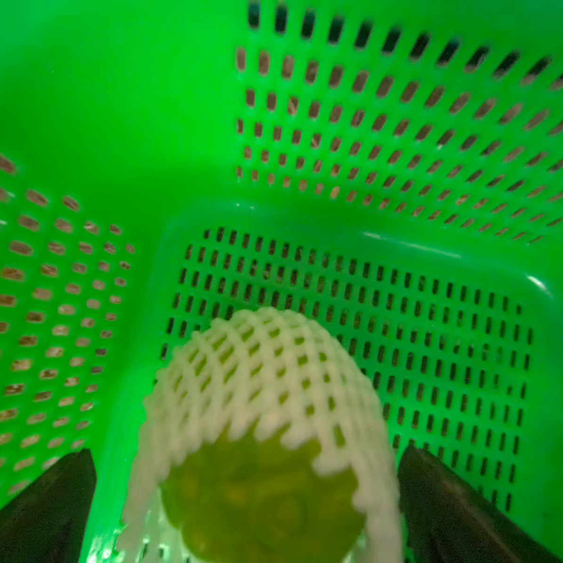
The gap between the jaw tips and the sleeved custard apple near column 262, row 492 is about 3 cm.
